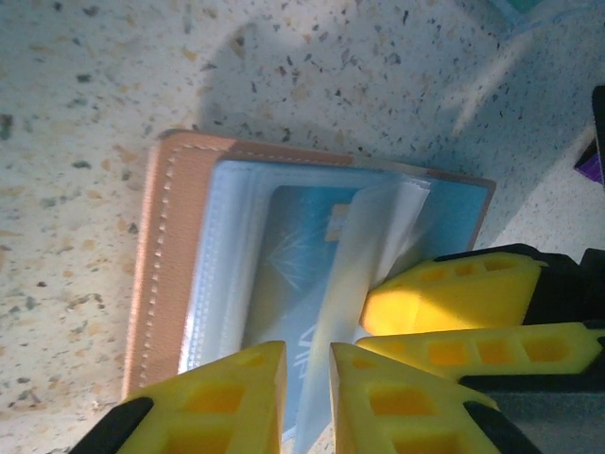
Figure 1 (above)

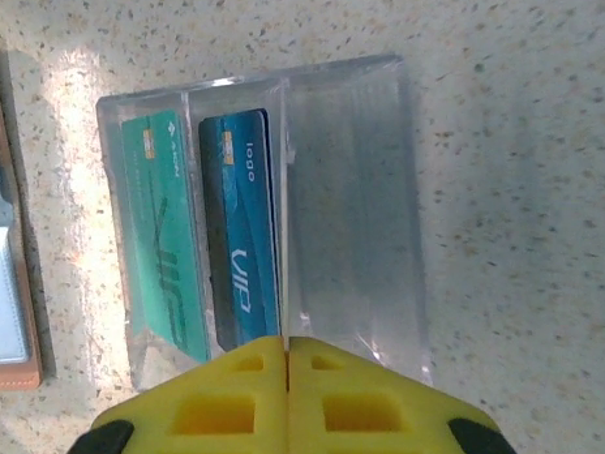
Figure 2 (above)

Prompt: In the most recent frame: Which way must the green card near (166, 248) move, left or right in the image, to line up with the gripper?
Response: right

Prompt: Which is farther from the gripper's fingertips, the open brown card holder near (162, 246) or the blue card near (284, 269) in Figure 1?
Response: open brown card holder

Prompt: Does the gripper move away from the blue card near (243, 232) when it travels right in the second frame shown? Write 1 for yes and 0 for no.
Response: 1

